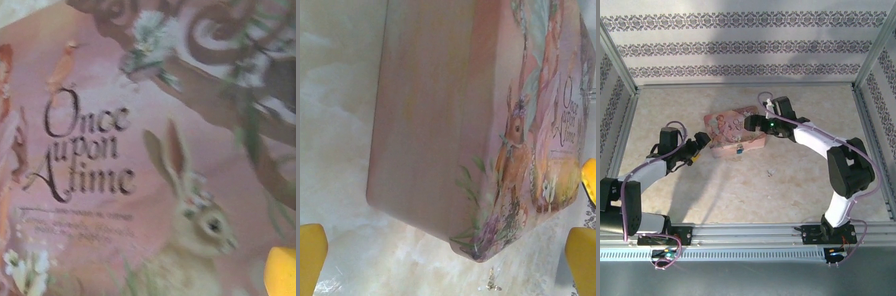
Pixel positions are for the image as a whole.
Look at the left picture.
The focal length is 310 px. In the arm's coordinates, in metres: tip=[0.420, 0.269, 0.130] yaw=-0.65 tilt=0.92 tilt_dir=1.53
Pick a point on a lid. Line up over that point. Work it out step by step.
Lid: at (119, 174)
Spot straight below the gripper: (165, 256)
Error right in the picture ≈ -0.020 m
Error up in the picture ≈ 0.033 m
Picture right, in the arm's axes = (cos(yaw), sin(yaw)) = (cos(-0.65), sin(-0.65)) = (0.796, -0.605)
Picture up, in the arm's axes = (-sin(yaw), cos(yaw)) = (0.605, 0.796)
Move = error right × picture right + error up × picture up = -0.020 × (0.796, -0.605) + 0.033 × (0.605, 0.796) = (0.004, 0.038) m
New position = tip + move = (0.420, 0.269) + (0.004, 0.038) = (0.424, 0.307) m
Length of the move = √(0.004² + 0.038²) = 0.038 m
Lined up before the move (within 0.02 m)? 0.038 ≥ 0.02, so no
